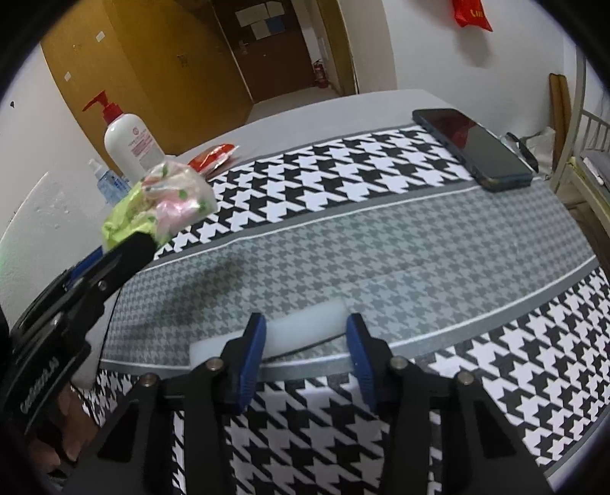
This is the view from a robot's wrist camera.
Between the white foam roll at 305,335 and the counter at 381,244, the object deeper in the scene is the counter.
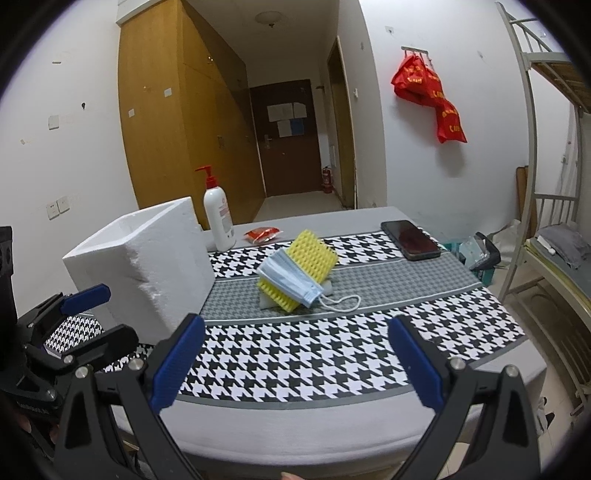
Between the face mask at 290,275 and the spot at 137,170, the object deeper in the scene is the spot at 137,170.
